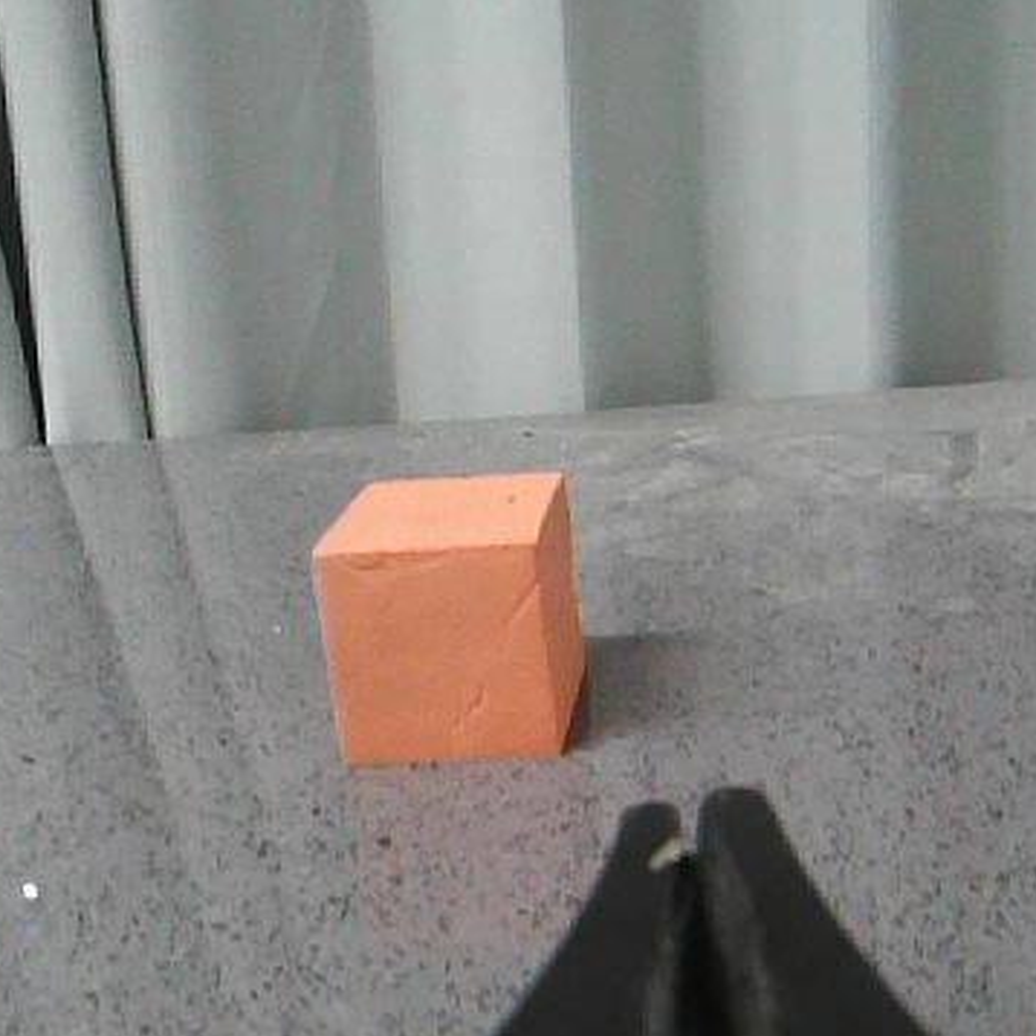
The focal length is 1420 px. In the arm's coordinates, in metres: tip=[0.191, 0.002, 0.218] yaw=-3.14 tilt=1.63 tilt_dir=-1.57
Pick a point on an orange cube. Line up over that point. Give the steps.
Orange cube: at (444, 577)
Going straight down, the gripper lands: below the picture
Offset right in the picture ≈ -0.076 m
Offset up in the picture ≈ 0.248 m
Picture right, in the arm's axes = (cos(yaw), sin(yaw)) = (cos(-3.14), sin(-3.14)) = (-1.000, -0.002)
Picture up, in the arm's axes = (-sin(yaw), cos(yaw)) = (0.002, -1.000)
Move = offset right · picture right + offset up · picture up = -0.076 · (-1.000, -0.002) + 0.248 · (0.002, -1.000) = (0.076, -0.248) m
New position = tip + move = (0.191, 0.002) + (0.076, -0.248) = (0.267, -0.246) m
Distance to move = √(0.076² + (-0.248)²) = 0.259 m
Lined up already (within 0.02 m)? 0.259 ≥ 0.02, so no
